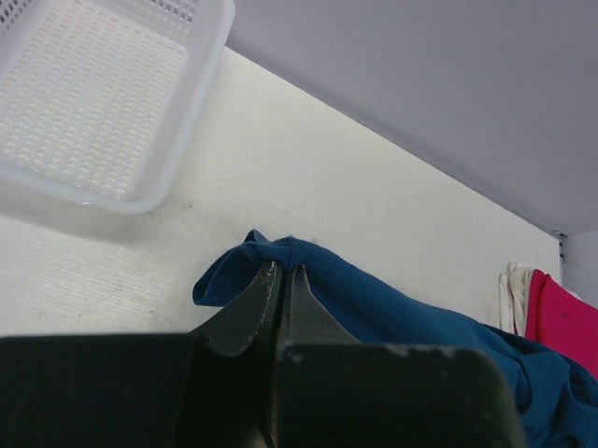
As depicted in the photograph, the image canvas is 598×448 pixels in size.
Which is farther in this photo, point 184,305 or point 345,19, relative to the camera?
point 345,19

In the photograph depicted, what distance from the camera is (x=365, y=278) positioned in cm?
17.7

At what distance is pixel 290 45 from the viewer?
1.879 feet

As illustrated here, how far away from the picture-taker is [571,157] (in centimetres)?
65.9

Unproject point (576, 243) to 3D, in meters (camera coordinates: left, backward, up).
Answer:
(-0.690, -0.895, -0.037)

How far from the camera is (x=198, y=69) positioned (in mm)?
483

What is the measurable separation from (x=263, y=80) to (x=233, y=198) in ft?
0.731

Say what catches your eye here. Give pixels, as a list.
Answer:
- white mesh basket [89, 98]

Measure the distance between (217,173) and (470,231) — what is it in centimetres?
51.7

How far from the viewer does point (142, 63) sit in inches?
20.41

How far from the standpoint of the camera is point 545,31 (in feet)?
1.529

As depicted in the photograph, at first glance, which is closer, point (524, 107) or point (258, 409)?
point (258, 409)

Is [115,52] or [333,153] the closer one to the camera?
[115,52]

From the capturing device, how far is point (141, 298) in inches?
17.27

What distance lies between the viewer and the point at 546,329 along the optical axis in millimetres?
653

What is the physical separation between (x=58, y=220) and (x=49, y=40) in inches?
9.54

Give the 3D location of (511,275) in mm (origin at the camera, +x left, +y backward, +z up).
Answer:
(-430, -730, -95)

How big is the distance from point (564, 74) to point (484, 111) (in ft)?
0.383
